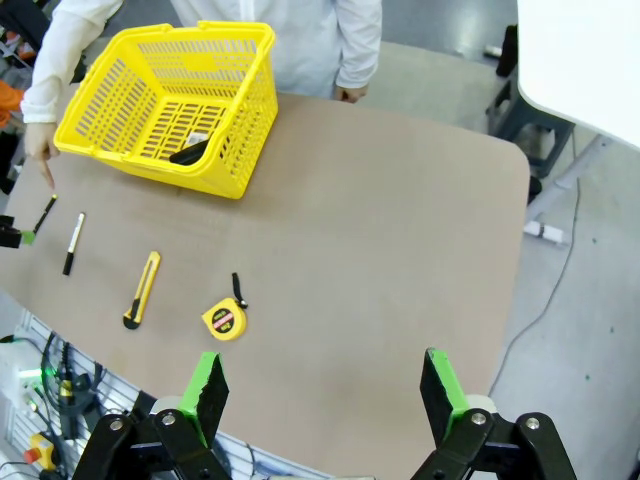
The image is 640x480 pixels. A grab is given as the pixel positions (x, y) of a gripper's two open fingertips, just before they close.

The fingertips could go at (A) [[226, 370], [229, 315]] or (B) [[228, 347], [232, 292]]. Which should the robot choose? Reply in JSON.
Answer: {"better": "B", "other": "finger_hits_object"}

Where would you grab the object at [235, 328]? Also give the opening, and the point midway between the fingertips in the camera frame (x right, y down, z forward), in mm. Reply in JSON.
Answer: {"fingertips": [[228, 346], [235, 293]], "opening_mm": 84, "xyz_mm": [-138, 109, 548]}

